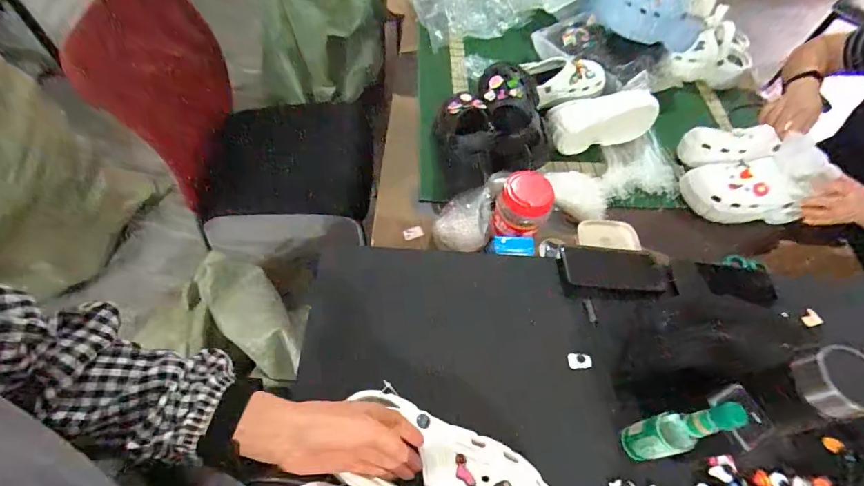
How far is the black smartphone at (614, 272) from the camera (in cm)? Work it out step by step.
Edge pixels: (562, 266), (667, 275)
True span parallel to the image plane ≈ 16.4 cm
Span in pixels = √((667 − 562)² + (275 − 266)²) = 105 px
Focal length ≈ 420 px
Depth = focal length × true span / span in pixels = 420 × 16.4 / 105 = 65.6 cm
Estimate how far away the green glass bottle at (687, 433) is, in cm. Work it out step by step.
Edge pixels: (621, 447), (748, 415)
True span parallel to the image plane ≈ 13.9 cm
Span in pixels = √((748 − 621)² + (447 − 415)²) = 131 px
Depth = focal length × true span / span in pixels = 420 × 13.9 / 131 = 44.6 cm
